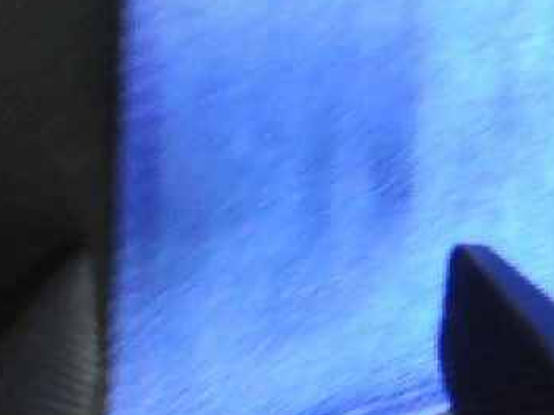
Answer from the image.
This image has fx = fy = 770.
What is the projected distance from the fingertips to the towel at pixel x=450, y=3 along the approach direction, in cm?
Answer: 3 cm
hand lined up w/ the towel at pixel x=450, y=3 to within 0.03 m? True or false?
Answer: False
